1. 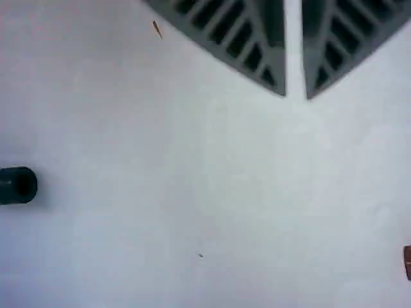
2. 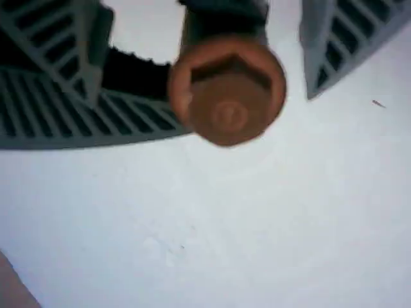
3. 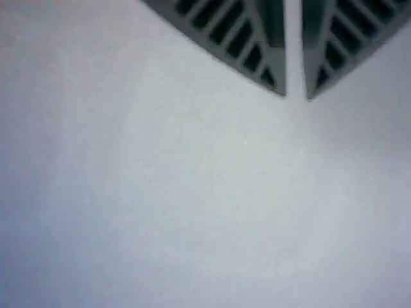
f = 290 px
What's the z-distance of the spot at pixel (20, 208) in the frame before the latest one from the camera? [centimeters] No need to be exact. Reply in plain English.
The image puts the spot at pixel (20, 208) in the frame before the latest one at a depth of 27 cm.
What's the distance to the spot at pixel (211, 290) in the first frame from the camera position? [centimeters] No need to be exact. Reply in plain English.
The distance from the camera to the spot at pixel (211, 290) in the first frame is 24 cm.
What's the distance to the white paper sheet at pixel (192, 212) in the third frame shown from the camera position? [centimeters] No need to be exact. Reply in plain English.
In camera coordinates, the white paper sheet at pixel (192, 212) in the third frame shown has a depth of 15 cm.
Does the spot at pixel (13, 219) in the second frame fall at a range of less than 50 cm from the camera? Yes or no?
yes
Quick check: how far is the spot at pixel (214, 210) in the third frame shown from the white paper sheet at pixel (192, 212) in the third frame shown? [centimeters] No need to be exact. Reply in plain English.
The distance separating the spot at pixel (214, 210) in the third frame shown and the white paper sheet at pixel (192, 212) in the third frame shown is roughly 1 cm.
